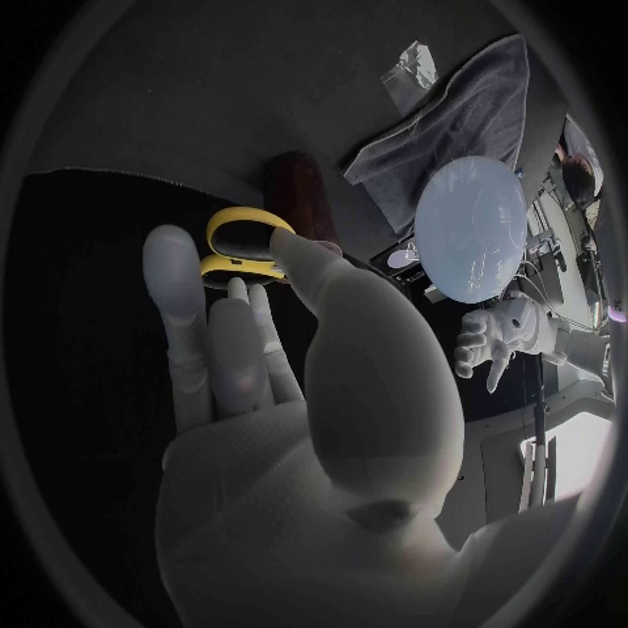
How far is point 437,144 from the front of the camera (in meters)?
0.17

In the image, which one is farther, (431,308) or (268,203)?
(431,308)

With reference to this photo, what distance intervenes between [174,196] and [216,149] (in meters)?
0.07

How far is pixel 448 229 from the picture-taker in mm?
176

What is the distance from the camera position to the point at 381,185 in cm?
24.1

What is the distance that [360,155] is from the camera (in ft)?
0.61

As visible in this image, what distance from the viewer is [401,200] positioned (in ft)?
0.90

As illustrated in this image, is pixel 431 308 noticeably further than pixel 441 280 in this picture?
Yes

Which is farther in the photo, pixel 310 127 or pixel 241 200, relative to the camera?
pixel 241 200

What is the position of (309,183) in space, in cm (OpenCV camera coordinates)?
(0.0, -11.1, 17.1)

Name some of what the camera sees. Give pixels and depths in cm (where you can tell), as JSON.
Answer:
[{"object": "cup", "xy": [304, 183], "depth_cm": 16.9}, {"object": "yellow handles", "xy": [241, 250]}]

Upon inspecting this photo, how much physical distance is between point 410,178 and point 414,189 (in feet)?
0.09

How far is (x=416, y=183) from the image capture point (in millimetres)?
237

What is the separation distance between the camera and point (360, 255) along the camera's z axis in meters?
0.45

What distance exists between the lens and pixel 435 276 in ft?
0.74

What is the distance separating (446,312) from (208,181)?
9.175ft

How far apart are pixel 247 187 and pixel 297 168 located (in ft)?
0.26

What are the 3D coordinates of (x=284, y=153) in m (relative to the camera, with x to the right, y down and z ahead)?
(-0.030, -0.153, 0.178)
